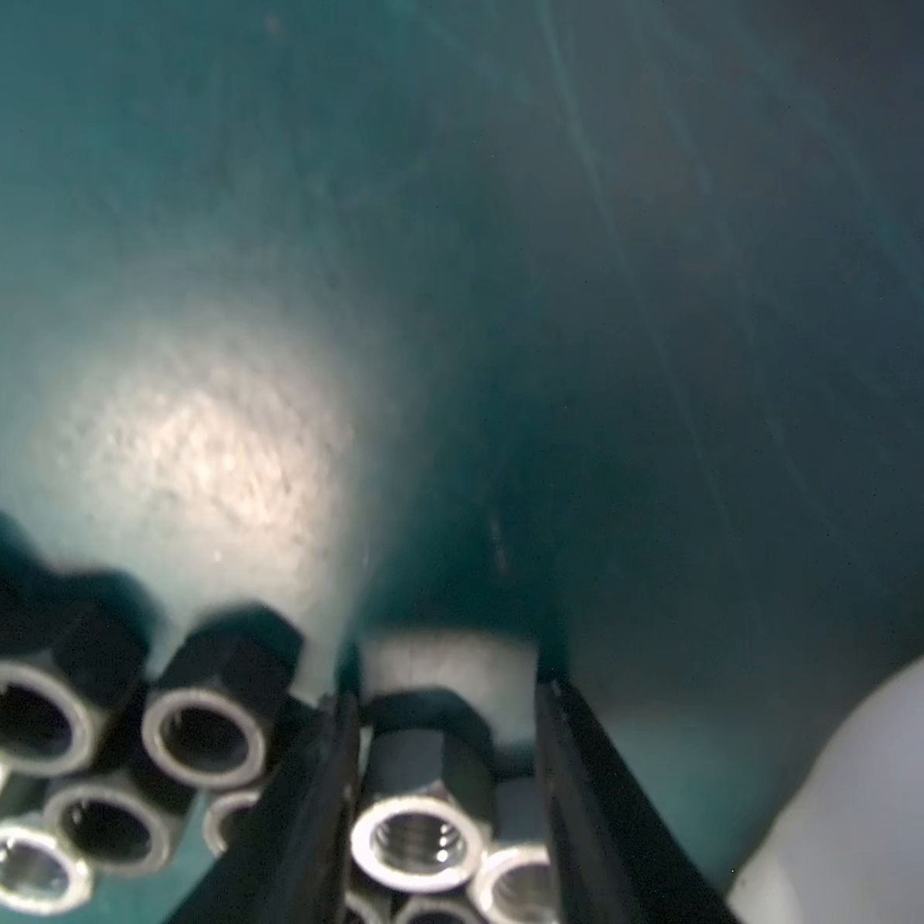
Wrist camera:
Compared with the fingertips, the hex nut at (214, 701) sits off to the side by 3.4 cm left.
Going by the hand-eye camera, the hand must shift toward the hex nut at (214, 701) up.
